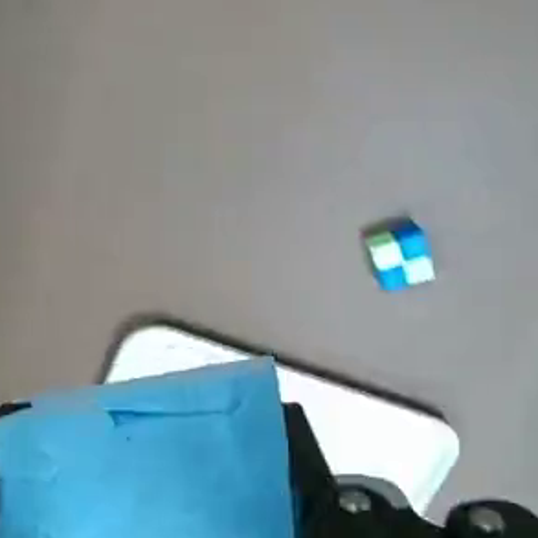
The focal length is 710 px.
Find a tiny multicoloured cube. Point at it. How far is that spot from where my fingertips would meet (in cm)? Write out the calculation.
Where the fingertips would meet: pixel (156, 424), depth ~ 15.6 cm
Tiny multicoloured cube: pixel (399, 254), depth ~ 53.9 cm
Ahead = object depth - fingertip depth = 53.9 - 15.6 = 38.3 cm
Right of the fingertips ~ 16.3 cm
Down from the fingertips ~ 0.5 cm
Distance = sqrt(ahead**2 + right**2 + down**2) = sqrt(38.3**2 + 16.3**2 + 0.5**2) = 41.6 cm
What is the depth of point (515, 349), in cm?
58.6
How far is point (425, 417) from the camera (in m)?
0.598
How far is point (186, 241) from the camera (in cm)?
55.5
